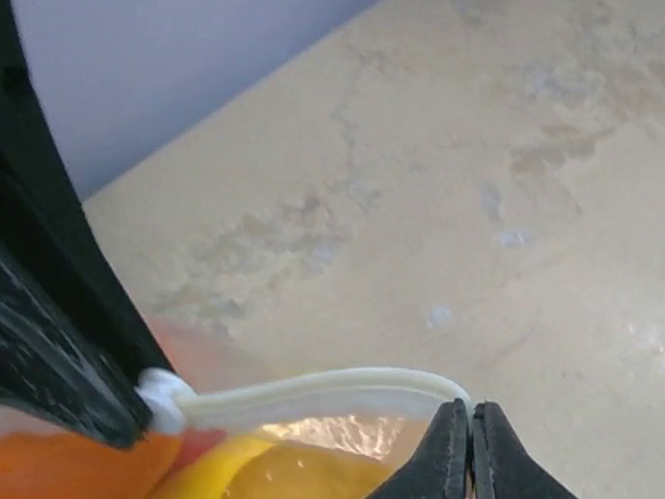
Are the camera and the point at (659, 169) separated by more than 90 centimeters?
no
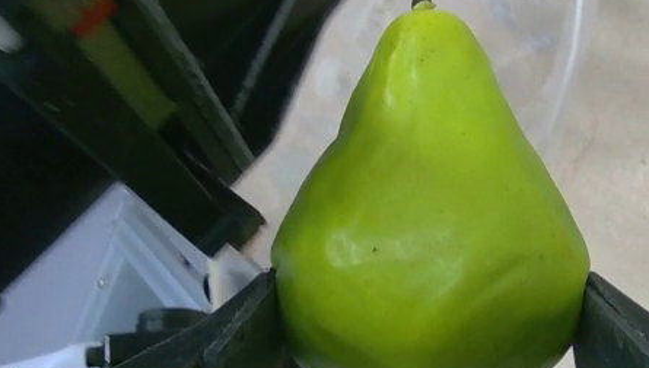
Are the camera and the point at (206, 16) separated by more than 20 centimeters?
no
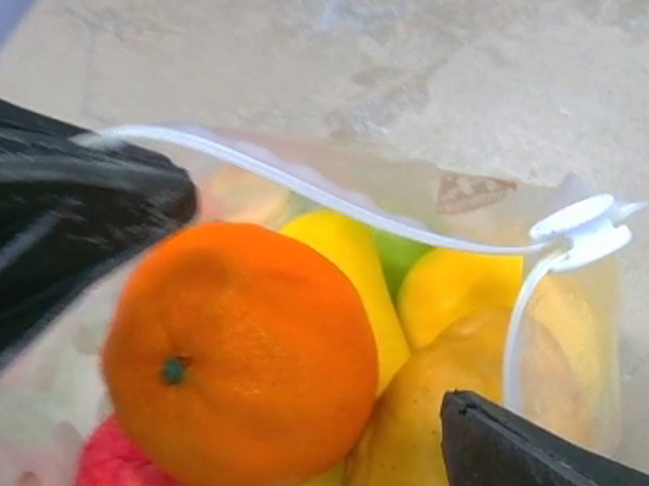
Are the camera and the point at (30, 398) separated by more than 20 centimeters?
yes
